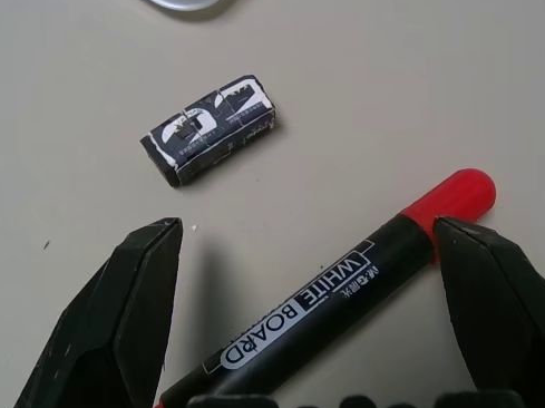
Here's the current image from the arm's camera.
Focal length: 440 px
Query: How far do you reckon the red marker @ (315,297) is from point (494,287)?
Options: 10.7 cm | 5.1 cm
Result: 5.1 cm
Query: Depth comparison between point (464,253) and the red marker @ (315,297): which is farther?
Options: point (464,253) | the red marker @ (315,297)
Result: the red marker @ (315,297)
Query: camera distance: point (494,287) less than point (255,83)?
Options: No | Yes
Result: Yes
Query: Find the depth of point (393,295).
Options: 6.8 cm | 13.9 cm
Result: 13.9 cm
